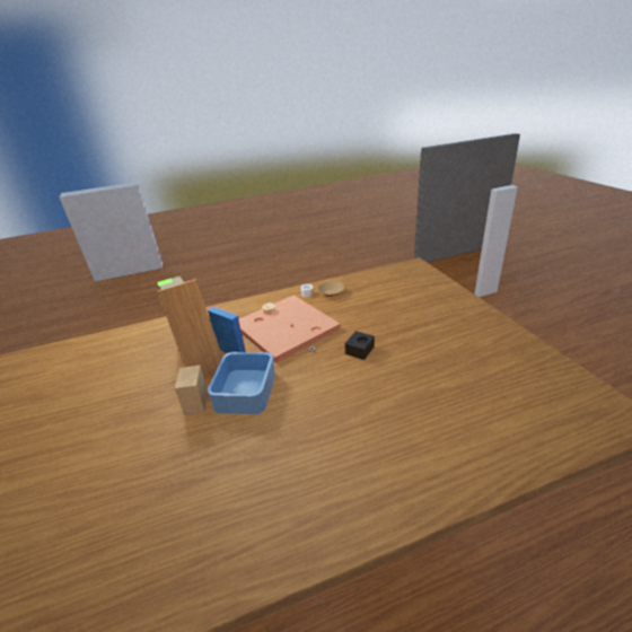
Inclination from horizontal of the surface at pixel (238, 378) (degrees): 0
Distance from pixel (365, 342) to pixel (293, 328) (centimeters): 20
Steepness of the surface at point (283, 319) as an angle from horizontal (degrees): 1
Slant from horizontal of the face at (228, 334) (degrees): 90
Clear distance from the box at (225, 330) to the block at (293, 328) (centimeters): 4
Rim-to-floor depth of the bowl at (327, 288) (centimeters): 2
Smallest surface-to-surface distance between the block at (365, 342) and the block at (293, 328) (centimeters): 7
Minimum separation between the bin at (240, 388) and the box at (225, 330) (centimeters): 4
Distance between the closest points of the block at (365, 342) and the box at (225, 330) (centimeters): 25
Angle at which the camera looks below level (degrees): 32
